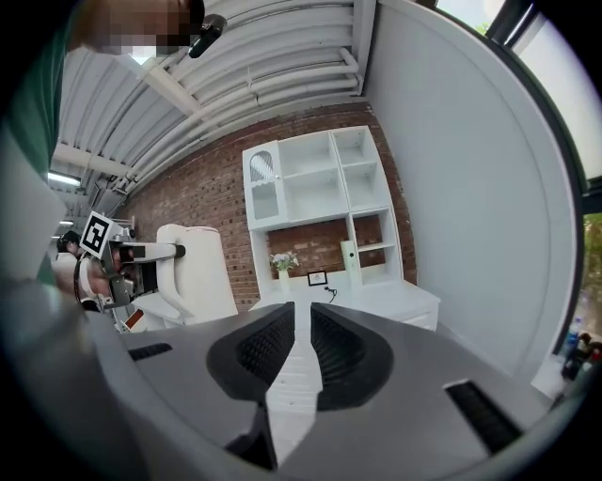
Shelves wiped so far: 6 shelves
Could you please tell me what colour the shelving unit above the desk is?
White
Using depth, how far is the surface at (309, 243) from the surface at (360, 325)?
117.9 cm.
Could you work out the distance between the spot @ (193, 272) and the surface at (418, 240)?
145.2 cm.
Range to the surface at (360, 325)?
6.8 cm.
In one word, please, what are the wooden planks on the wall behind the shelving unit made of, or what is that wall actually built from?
Brick
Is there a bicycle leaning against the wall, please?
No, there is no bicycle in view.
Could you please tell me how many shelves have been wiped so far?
6 shelves
